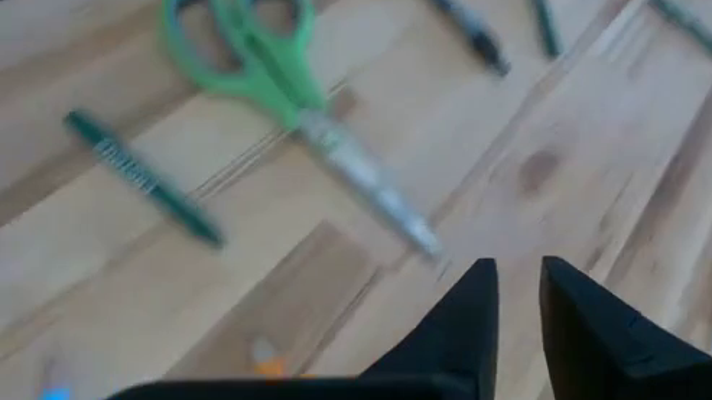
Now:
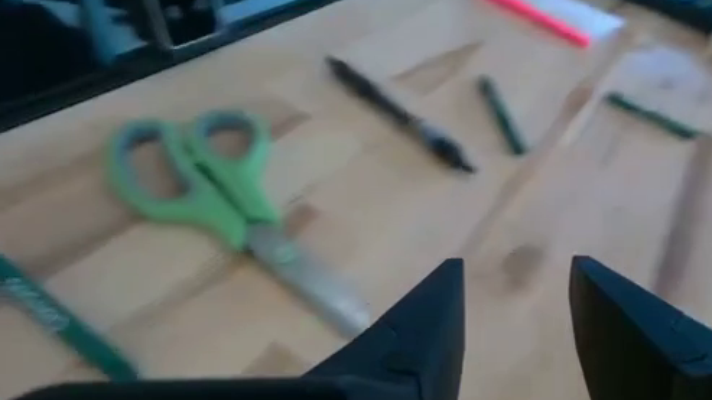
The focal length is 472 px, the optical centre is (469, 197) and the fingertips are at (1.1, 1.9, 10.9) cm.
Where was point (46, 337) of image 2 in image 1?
[136, 196]
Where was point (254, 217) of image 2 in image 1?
[303, 102]
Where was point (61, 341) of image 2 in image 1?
[151, 201]
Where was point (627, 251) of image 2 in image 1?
[634, 169]
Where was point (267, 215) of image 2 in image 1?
[315, 101]
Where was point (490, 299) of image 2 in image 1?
[506, 199]
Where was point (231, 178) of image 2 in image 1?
[280, 58]
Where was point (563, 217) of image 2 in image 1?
[583, 128]
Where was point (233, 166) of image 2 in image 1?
[281, 45]
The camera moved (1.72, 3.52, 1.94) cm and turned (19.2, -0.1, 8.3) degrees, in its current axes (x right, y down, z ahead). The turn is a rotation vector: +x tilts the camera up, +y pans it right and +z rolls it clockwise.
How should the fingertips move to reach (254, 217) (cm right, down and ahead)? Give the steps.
In image 1: (303, 102)
Lens distortion: small
Without the rotation = (303, 102) rotated by (-19.2, 0.1, -8.3) degrees = (304, 286)
Shift in y = 286 - 217 = 69 px
Pixels from centre = 286 - 197 = 89 px
Depth = (focal length * move down - pixels from centre * move ahead) / shift = (472 * 3.52 - 89 * 1.94) / 69 = (1661.44 - 172.66) / 69 = 1488.78 / 69 = 21.6 cm
Right of the camera = (x - centre x) * depth / focal length = (254 - 469) * 21.6 / 472 = -9.8 cm
Down from the camera = (y - centre y) * depth / focal length = (217 - 197) * 21.6 / 472 = 0.9 cm
From the fingertips = (right, down, depth) - fingertips = (-9.8, 0.9, 21.6) - (1.1, 1.9, 10.9) = (-10.9, -1.0, 10.7) cm
Between the fingers? no
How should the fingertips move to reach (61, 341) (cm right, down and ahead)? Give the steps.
In image 1: (151, 201)
Lens distortion: small
Without the rotation = (151, 201) rotated by (-19.2, 0.1, -8.3) degrees = (143, 417)
Shift in x = 143 - 61 = 82 px
Pixels from centre = 143 - 469 = -326 px
Depth = (focal length * move right - pixels from centre * move ahead) / shift = (472 * 1.72 - (-326) * 1.94) / 82 = (811.84 - (-632.44)) / 82 = 1444.28 / 82 = 17.6 cm
Right of the camera: about -15.5 cm
Down from the camera: about 5.5 cm
From the fingertips = (right, down, depth) - fingertips = (-15.5, 5.5, 17.6) - (1.1, 1.9, 10.9) = (-16.6, 3.6, 6.7) cm
Between the fingers? no
